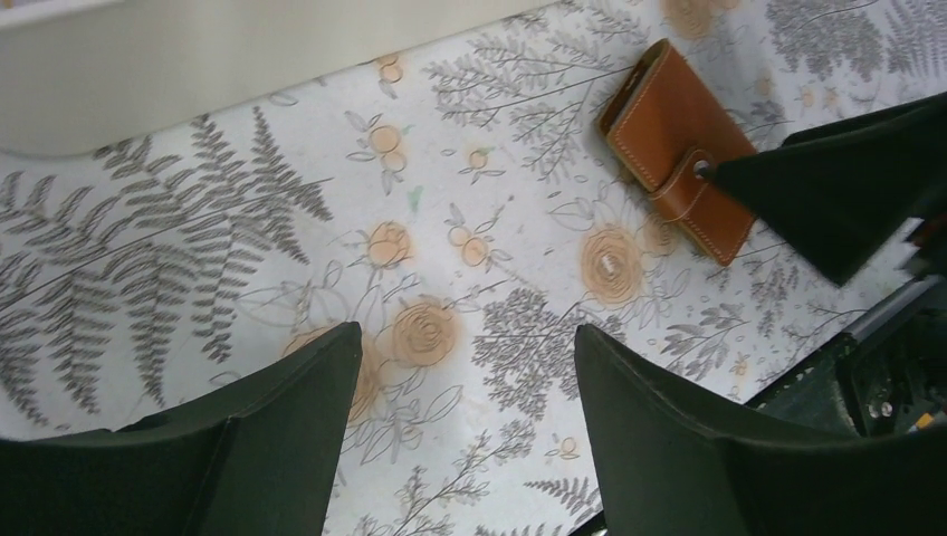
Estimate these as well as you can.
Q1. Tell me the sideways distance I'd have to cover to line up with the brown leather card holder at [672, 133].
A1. right 10.2 centimetres

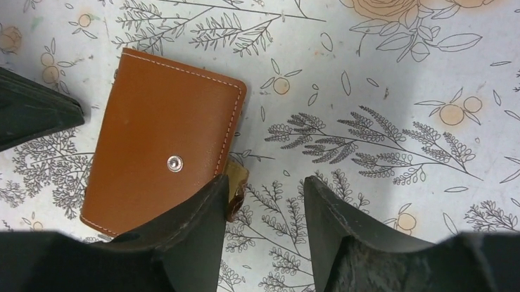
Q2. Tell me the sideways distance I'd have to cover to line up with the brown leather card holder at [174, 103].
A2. left 4.9 centimetres

